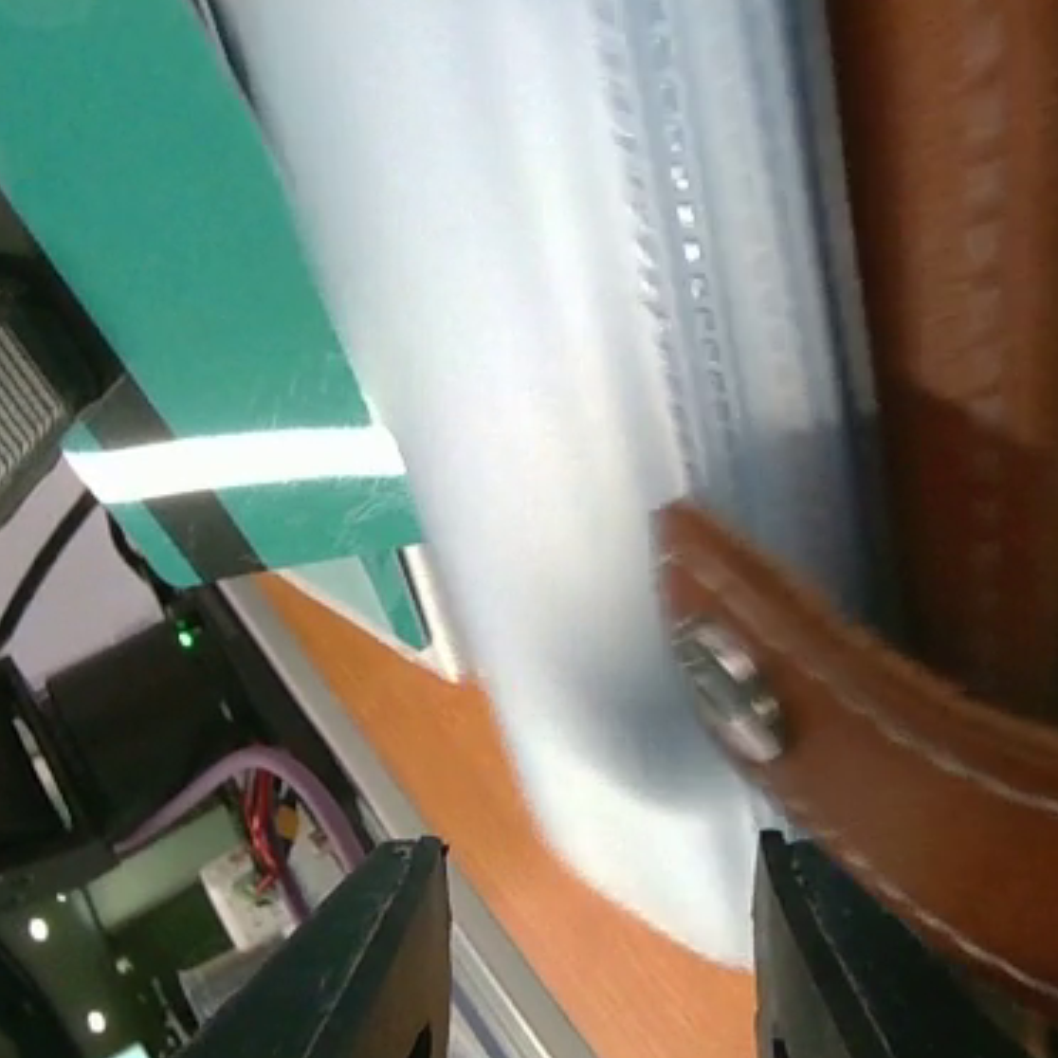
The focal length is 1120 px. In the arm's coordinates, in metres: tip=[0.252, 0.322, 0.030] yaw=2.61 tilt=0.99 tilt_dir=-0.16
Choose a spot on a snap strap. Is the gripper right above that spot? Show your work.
Snap strap: pixel (974, 780)
Where the gripper would land: (669, 853)
Error right in the picture ≈ 0.023 m
Error up in the picture ≈ 0.040 m
Picture right, in the arm's axes = (cos(yaw), sin(yaw)) = (cos(2.61), sin(2.61)) = (-0.862, 0.507)
Picture up, in the arm's axes = (-sin(yaw), cos(yaw)) = (-0.507, -0.862)
Move = error right × picture right + error up × picture up = 0.023 × (-0.862, 0.507) + 0.040 × (-0.507, -0.862) = (-0.040, -0.023) m
Goal = tip + move = (0.252, 0.322) + (-0.040, -0.023) = (0.212, 0.299) m
Length of the move = √((-0.040)² + (-0.023)²) = 0.046 m
Lined up (within 0.02 m)? 0.046 ≥ 0.02, so no
